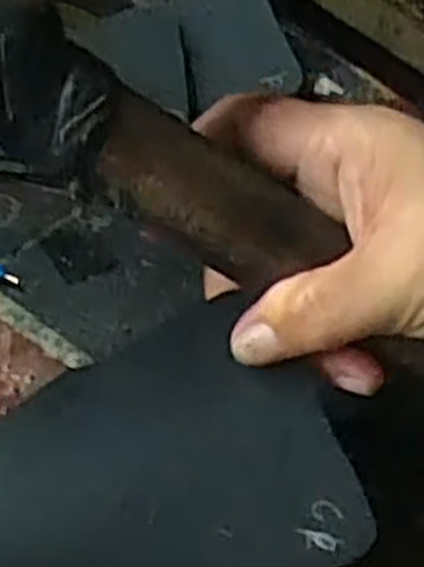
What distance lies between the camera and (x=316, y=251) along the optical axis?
0.27 meters

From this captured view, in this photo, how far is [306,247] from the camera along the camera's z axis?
0.894 feet

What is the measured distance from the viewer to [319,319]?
10.21 inches

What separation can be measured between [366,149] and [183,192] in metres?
0.05

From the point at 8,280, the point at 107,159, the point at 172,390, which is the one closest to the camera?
the point at 107,159

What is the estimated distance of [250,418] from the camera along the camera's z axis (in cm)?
27.5

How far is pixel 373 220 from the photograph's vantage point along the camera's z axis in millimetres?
269

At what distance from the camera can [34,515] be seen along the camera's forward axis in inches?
10.14

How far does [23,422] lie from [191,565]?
0.06 meters

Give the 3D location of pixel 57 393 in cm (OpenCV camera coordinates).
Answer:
(-4.3, 3.1, 27.3)

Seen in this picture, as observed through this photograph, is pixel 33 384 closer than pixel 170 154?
No

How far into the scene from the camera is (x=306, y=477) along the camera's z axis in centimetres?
27.2

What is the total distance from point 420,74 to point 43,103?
2.869 feet

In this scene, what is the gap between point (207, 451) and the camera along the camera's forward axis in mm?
270

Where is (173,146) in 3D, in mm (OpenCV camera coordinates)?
(-10, -35, 257)

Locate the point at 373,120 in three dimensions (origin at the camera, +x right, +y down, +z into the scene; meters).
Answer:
(0.044, -0.044, 0.271)

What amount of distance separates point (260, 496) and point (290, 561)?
19 mm

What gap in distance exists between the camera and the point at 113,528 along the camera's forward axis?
25.9cm

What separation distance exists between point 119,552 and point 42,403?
4.7 cm

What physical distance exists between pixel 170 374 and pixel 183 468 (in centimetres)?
2.7

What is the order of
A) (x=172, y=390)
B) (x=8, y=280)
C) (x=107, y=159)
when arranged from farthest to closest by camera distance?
(x=8, y=280)
(x=172, y=390)
(x=107, y=159)

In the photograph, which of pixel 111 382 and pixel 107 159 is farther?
pixel 111 382

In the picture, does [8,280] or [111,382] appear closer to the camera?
[111,382]
